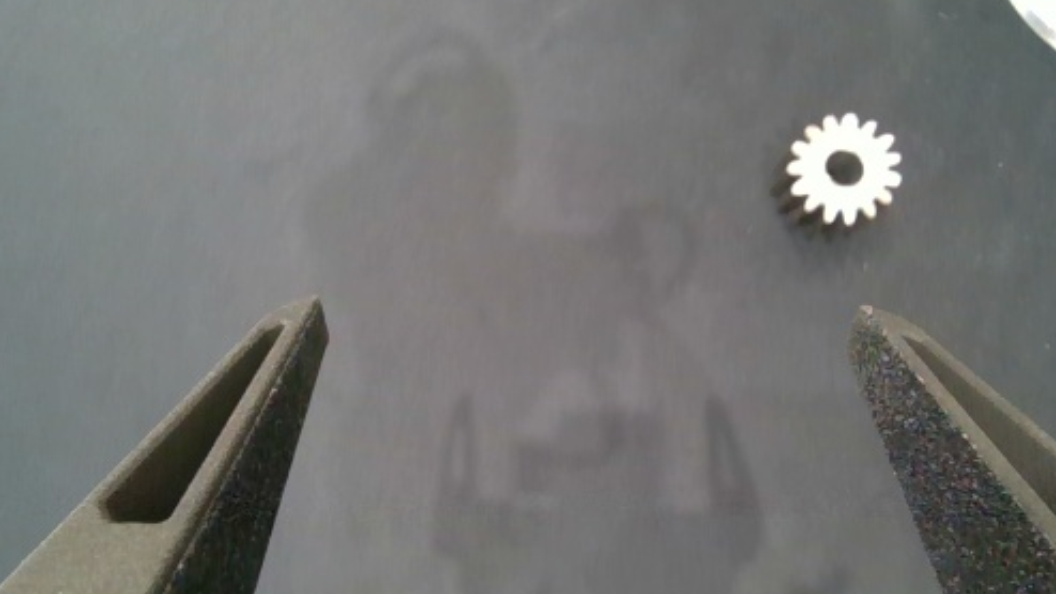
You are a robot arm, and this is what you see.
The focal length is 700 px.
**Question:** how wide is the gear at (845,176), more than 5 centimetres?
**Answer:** No.

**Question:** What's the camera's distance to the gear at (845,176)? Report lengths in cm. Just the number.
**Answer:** 27.4

